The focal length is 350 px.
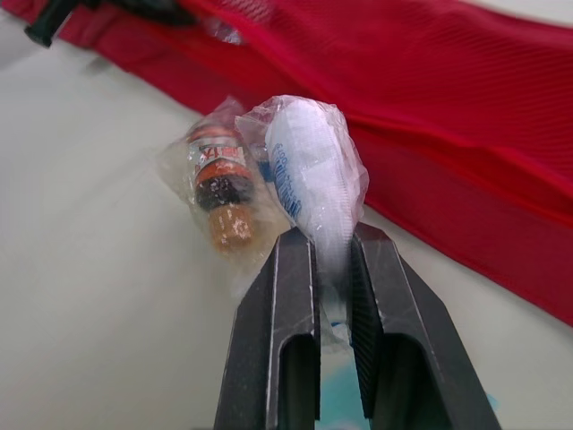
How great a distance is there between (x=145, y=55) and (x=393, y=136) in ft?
0.564

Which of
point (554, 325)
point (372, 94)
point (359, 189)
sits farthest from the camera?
point (372, 94)

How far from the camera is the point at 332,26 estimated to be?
213mm

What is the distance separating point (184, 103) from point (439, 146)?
0.146 meters

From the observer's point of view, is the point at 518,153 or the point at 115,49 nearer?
the point at 518,153

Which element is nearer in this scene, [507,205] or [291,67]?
[507,205]

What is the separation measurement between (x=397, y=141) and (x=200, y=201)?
0.100 meters

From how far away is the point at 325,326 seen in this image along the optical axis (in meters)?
0.088

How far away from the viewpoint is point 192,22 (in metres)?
0.226

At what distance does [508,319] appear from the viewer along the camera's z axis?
0.139m

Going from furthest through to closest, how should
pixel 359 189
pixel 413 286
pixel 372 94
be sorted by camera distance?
pixel 372 94 > pixel 359 189 > pixel 413 286

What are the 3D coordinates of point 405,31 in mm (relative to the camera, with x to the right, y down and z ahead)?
(69, -108, 206)

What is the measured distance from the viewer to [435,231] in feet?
0.513

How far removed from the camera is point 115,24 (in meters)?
0.245

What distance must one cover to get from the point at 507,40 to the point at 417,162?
10.1 cm

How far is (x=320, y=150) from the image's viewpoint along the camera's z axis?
8.9 centimetres

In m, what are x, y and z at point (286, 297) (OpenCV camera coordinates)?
(0.000, 0.015, 0.064)

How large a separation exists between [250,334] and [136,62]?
23.1cm

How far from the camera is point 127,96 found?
0.223m

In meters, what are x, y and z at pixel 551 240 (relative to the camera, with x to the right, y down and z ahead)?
(0.110, 0.011, 0.144)

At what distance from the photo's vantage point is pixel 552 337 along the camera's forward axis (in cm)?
13.4

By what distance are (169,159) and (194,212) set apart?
4.1 centimetres

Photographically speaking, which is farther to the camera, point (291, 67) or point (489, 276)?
point (291, 67)
